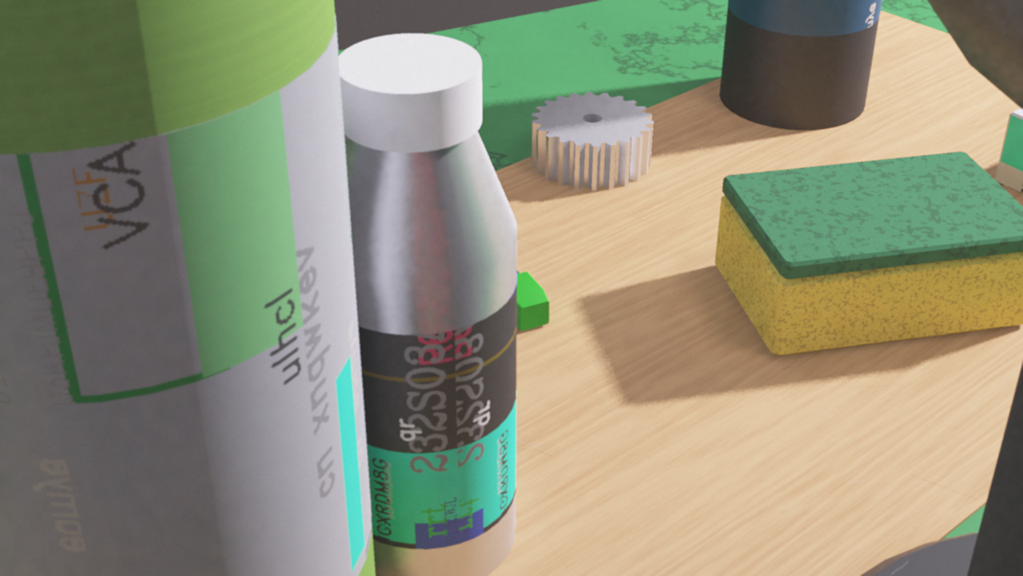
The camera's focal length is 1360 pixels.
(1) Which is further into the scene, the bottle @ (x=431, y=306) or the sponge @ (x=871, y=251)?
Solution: The sponge.
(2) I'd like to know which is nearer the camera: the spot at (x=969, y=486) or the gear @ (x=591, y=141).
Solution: The spot at (x=969, y=486).
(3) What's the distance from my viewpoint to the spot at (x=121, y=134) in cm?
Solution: Roughly 19.6 cm.
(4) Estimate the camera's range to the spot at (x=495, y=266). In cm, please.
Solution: Roughly 29.2 cm.
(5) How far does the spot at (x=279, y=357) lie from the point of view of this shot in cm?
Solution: Roughly 23.3 cm.
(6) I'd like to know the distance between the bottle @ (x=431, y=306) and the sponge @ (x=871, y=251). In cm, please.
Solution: Roughly 16.8 cm.
